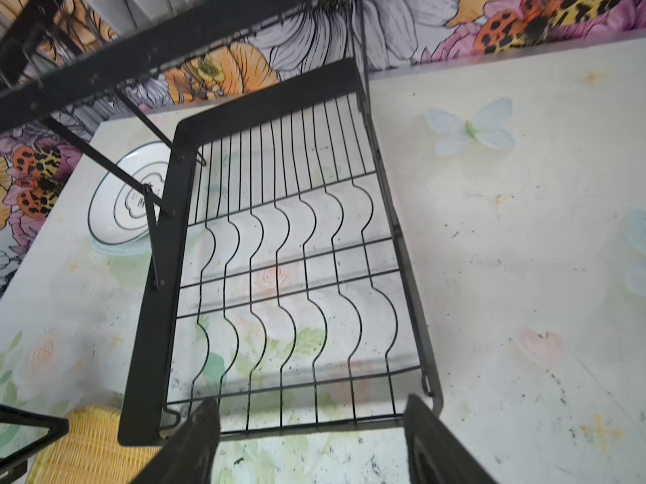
I'd like to know which is nearer the camera: pixel (422,219) or pixel (606,32). Reply in plain English.

Pixel (422,219) sits closer.

Checking: how far is pixel (131,214) from my camera right now? (in mm) Roughly is fine. Reply in plain English.

Pixel (131,214) sits about 462 millimeters away.

how far is pixel (68,90) from pixel (422,219) in real life
(in mm) Roughly is fine. Reply in plain English.

They're about 322 millimeters apart.

Between pixel (470,451) and pixel (334,102), which is at greater depth? Reply in plain English.

Pixel (334,102) sits farther back.

